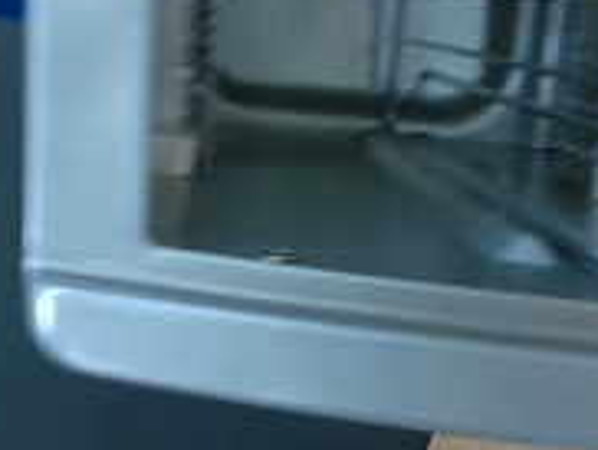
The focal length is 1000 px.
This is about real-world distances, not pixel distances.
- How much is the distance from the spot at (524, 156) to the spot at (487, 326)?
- 19.0 centimeters or so.
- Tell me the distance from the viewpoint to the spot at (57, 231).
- Roughly 18.9 centimeters.
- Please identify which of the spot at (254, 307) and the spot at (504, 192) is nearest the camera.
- Closer: the spot at (254, 307)
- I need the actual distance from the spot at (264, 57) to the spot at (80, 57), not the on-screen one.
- Approximately 22.3 centimeters.
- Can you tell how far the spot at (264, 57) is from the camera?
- Roughly 40.1 centimeters from the viewpoint.
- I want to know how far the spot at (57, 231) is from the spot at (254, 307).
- Looks like 4.0 centimeters.
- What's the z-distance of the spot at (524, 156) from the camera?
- 36.1 centimeters from the camera.
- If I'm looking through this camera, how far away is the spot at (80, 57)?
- It's about 18.2 centimeters away.
